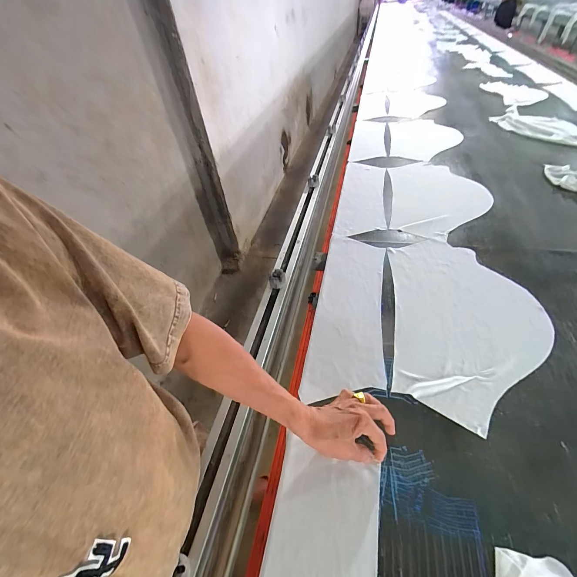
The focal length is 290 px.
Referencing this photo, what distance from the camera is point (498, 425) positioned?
457mm

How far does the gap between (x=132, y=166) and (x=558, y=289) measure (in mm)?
1354

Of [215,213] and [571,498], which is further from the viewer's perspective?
[215,213]

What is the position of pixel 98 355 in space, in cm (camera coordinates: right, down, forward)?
(-13.7, 4.9, 21.1)

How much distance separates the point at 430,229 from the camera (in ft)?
2.713

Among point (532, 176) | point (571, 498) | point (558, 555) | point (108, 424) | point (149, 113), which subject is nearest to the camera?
point (108, 424)

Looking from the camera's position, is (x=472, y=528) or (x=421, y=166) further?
(x=421, y=166)

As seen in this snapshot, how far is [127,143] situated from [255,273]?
1.007 m

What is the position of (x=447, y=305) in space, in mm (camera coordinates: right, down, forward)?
(344, 36, 634)

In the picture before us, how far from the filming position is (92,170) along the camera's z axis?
981mm

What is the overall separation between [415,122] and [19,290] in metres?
1.838

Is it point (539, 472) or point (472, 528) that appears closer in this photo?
point (472, 528)

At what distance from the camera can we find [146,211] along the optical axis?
3.975ft

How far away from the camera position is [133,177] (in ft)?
3.656

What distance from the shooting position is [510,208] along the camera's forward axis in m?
0.896

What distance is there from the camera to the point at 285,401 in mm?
396

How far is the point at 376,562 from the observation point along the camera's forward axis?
0.360 m

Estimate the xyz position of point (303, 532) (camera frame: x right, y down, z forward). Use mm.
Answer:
(21, 327, 392)

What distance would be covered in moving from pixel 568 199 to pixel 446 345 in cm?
78.3

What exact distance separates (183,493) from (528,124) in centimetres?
193.2

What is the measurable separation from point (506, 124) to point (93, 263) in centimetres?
184.4

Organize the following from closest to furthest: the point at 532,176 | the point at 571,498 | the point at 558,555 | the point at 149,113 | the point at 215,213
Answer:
1. the point at 558,555
2. the point at 571,498
3. the point at 532,176
4. the point at 149,113
5. the point at 215,213

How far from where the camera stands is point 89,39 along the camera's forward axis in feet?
2.921
